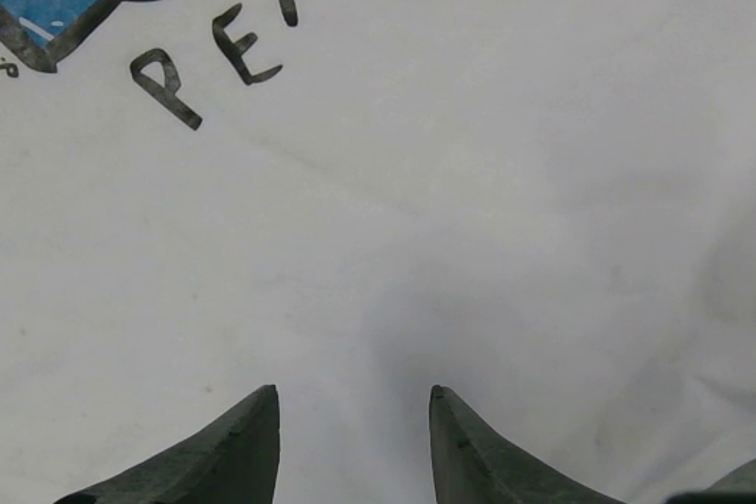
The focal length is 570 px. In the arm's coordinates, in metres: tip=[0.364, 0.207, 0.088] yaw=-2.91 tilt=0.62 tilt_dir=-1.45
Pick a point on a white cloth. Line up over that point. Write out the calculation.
White cloth: at (535, 201)
Going straight down, the gripper lands at: (346, 327)
Offset right in the picture ≈ 0.072 m
Offset up in the picture ≈ 0.048 m
Picture right, in the arm's axes = (cos(yaw), sin(yaw)) = (cos(-2.91), sin(-2.91)) = (-0.973, -0.230)
Picture up, in the arm's axes = (-sin(yaw), cos(yaw)) = (0.230, -0.973)
Move = offset right × picture right + offset up × picture up = 0.072 × (-0.973, -0.230) + 0.048 × (0.230, -0.973) = (-0.059, -0.063) m
Target = tip + move = (0.364, 0.207) + (-0.059, -0.063) = (0.305, 0.144) m
Distance to move = √((-0.059)² + (-0.063)²) = 0.086 m
Lined up before the move (within 0.02 m)? 0.086 ≥ 0.02, so no
